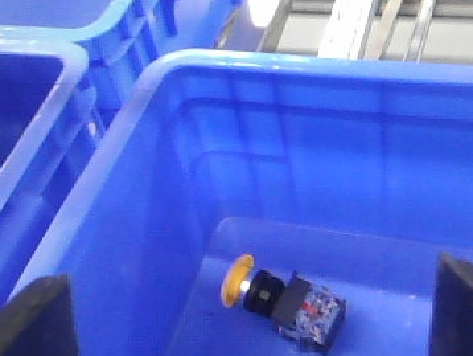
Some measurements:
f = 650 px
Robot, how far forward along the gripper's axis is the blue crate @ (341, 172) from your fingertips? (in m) 0.300 metres
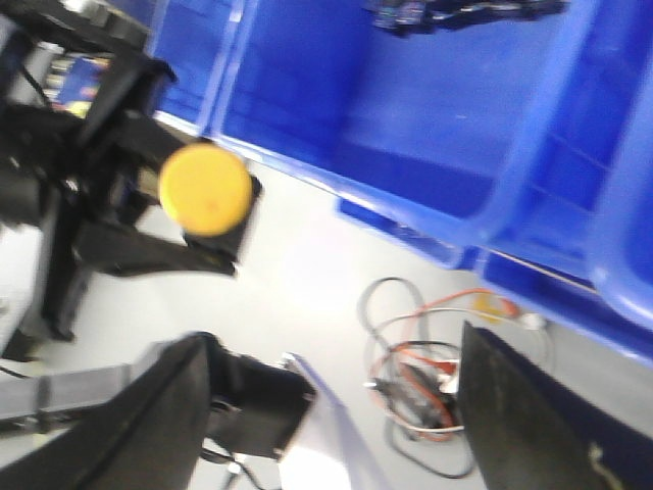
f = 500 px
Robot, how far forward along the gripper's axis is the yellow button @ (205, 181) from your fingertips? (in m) 0.106 metres
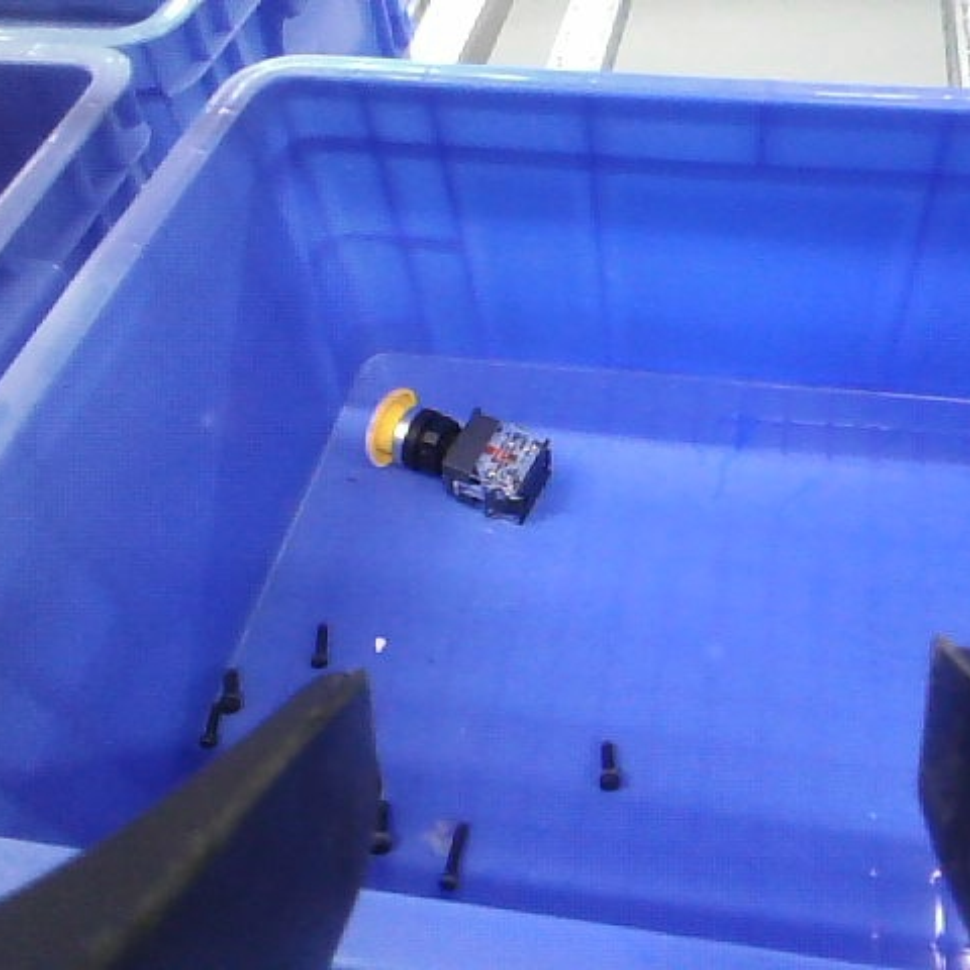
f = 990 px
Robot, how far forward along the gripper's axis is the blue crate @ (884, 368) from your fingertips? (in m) 0.371 metres
